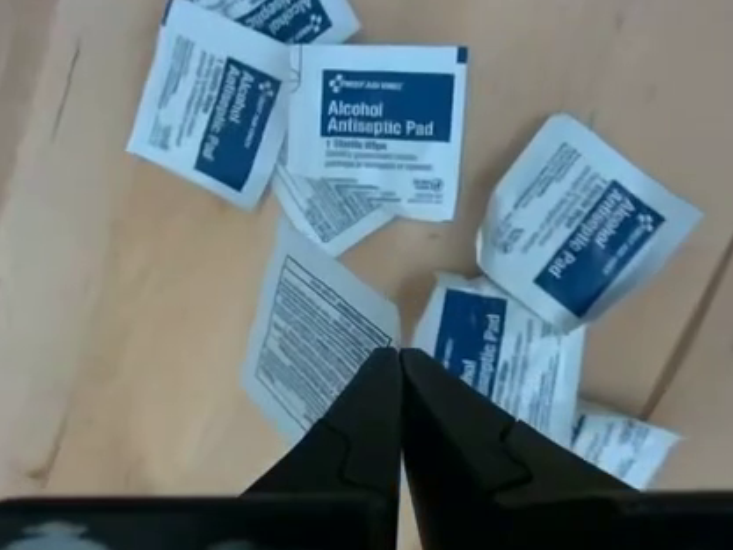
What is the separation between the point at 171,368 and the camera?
193mm

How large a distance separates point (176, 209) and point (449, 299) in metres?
0.09

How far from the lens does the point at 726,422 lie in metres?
0.17

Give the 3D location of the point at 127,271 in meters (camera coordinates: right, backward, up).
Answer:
(-0.081, -0.192, 0.001)

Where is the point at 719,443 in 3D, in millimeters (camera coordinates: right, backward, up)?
(104, -168, -50)

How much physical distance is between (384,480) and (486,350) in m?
0.11

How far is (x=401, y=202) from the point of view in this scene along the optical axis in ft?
0.53

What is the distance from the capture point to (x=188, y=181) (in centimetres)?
18.4

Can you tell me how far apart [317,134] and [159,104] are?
56 millimetres

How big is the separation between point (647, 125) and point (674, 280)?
0.04m

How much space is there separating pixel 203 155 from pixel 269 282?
0.148 ft

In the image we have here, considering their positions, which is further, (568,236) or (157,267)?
(157,267)

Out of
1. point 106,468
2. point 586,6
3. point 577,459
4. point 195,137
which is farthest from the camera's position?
point 106,468

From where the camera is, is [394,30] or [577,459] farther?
[394,30]

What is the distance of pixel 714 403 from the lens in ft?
0.55

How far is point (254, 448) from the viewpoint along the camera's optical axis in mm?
192

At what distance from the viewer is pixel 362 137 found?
0.533 ft

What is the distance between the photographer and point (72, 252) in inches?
7.64

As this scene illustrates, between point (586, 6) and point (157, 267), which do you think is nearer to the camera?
point (586, 6)

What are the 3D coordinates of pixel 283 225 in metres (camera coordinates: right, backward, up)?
(-0.026, -0.180, 0.015)

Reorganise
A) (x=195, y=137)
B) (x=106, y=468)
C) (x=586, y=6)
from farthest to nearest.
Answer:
(x=106, y=468), (x=195, y=137), (x=586, y=6)

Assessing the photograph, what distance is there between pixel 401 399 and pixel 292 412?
0.11 metres

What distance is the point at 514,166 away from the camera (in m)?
0.16
